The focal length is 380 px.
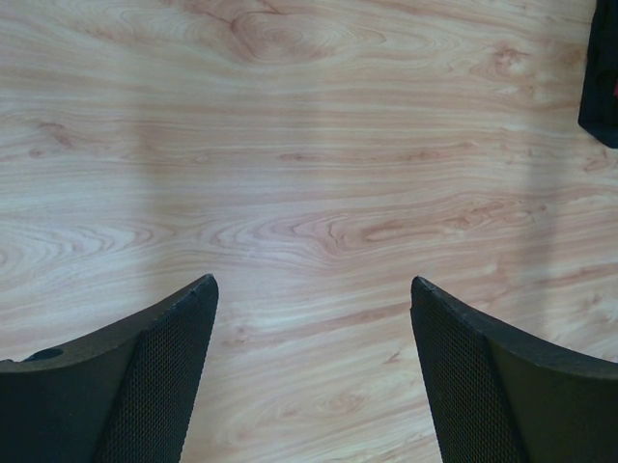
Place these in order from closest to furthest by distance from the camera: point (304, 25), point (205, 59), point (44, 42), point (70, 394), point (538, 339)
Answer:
1. point (70, 394)
2. point (538, 339)
3. point (44, 42)
4. point (205, 59)
5. point (304, 25)

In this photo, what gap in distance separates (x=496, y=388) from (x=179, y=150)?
0.293 m

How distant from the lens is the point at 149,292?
0.320 meters

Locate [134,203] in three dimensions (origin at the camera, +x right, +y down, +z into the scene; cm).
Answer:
(-14.6, -2.5, 30.2)

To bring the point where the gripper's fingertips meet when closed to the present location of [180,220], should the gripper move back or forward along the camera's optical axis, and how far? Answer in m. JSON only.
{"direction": "forward", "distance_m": 0.170}

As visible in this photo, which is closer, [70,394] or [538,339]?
[70,394]

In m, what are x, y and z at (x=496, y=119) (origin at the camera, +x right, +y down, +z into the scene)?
(0.216, -0.137, 0.446)

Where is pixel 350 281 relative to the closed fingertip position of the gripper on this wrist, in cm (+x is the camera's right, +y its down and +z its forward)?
(3.8, 3.0, 25.5)

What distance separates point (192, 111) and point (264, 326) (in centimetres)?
20.8

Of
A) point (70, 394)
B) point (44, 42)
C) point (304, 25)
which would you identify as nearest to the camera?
point (70, 394)

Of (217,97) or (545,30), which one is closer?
(217,97)

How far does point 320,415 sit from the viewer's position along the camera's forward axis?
423 mm

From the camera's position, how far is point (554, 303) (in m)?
0.569

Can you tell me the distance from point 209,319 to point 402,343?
36.2 cm

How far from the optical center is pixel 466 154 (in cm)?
43.7

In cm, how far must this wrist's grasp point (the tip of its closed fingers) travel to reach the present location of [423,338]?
4.6

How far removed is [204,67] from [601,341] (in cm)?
75.4

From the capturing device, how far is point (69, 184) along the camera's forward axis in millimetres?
281

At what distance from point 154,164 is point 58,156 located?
0.065 m

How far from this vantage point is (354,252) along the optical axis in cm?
39.9

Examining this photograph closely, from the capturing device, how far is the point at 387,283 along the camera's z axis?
0.426m

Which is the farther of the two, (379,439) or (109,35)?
(379,439)

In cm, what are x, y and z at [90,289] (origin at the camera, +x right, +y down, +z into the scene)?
(-18.1, 4.5, 30.1)

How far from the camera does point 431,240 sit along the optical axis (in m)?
0.440

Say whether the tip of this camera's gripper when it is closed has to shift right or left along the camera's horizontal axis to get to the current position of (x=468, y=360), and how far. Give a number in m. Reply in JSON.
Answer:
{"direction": "right", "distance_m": 0.038}

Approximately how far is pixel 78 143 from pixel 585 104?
1.943ft

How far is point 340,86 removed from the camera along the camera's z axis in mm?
355
